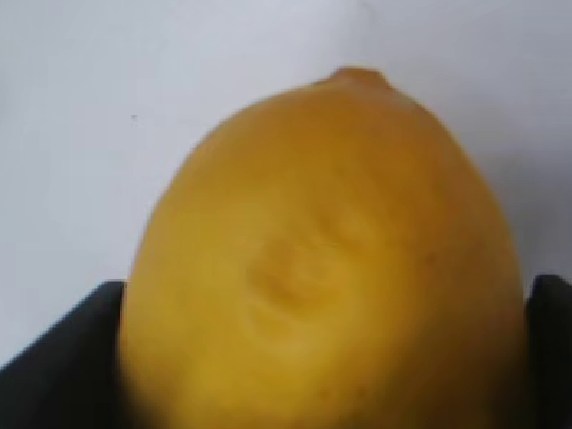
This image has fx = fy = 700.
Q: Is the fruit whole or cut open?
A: Whole
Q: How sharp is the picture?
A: The picture is blurry, with soft edges and little fine detail.
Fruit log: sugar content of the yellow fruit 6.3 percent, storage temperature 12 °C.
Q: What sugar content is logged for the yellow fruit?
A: 6.3 percent
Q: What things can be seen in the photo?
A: A yellow-orange fruit, a pale surface behind it, and dark gripper fingers at the lower left and right edges.
Q: Given point (85,197) and the mango located at (324,336), return the one closer to the camera. Format: JSON
A: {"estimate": "mango located at (324,336)"}
